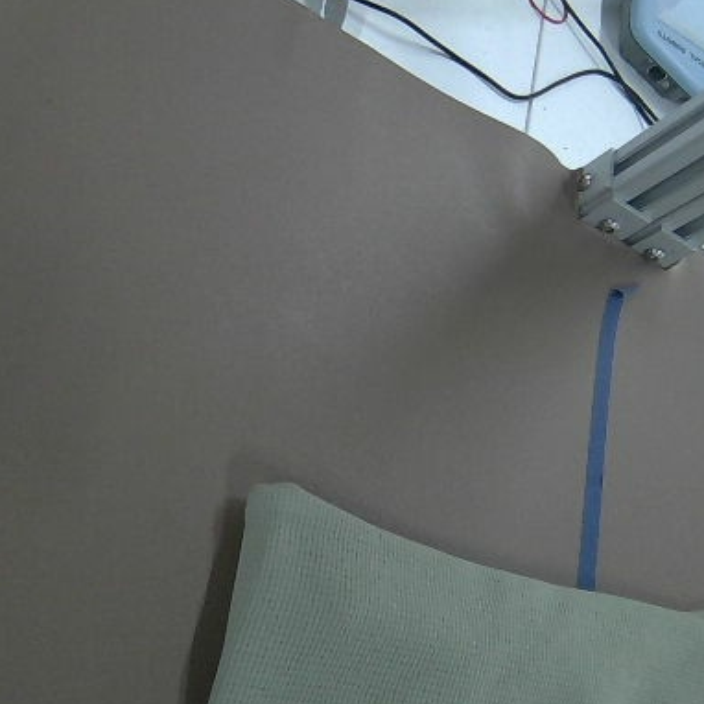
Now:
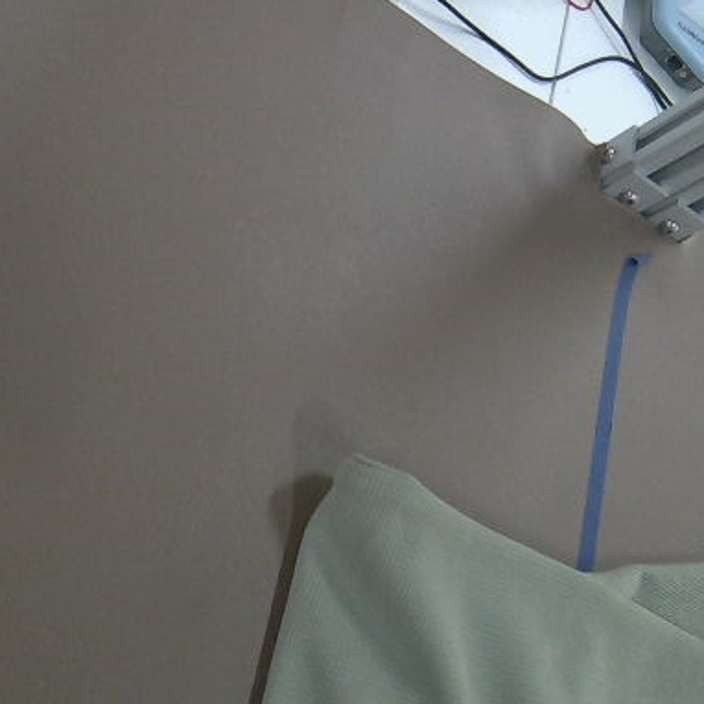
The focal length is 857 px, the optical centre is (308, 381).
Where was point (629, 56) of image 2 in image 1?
[608, 68]
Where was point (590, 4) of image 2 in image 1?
[565, 17]
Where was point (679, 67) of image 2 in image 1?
[661, 77]
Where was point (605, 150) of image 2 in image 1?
[581, 176]
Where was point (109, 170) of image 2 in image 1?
[30, 233]
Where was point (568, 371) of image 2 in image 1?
[552, 417]
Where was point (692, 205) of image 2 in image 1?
[677, 230]
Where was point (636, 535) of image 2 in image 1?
[635, 593]
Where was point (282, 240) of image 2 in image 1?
[229, 297]
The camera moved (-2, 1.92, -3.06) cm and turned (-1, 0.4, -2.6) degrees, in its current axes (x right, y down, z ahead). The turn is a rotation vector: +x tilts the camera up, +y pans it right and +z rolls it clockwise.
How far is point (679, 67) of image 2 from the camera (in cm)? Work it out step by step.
Same point in image 1: (661, 77)
Lens distortion: small
With the camera's turn undone = (661, 77) rotated by (1, -0.4, 2.6) degrees = (670, 77)
Shift in y = 77 - 67 = 10 px
Pixels from centre = 77 - 381 = -304 px
Depth = (focal length × move down - pixels from centre × move ahead) / shift = (857 × 1.92 - (-304) × (-3.06)) / 10 = (1645.44 - 930.24) / 10 = 715.2 / 10 = 71.5 cm
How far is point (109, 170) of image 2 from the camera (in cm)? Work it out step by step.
Same point in image 1: (30, 233)
Lens distortion: small
With the camera's turn undone = (30, 233) rotated by (1, -0.4, 2.6) degrees = (30, 205)
Shift in x = 30 - 109 = -79 px
Pixels from centre = 30 - 308 = -278 px
Depth = (focal length × move right - pixels from centre × move ahead) / shift = (857 × (-2) - (-278) × (-3.06)) / (-79) = (-1714 - 850.68) / (-79) = -2564.68 / (-79) = 32.5 cm
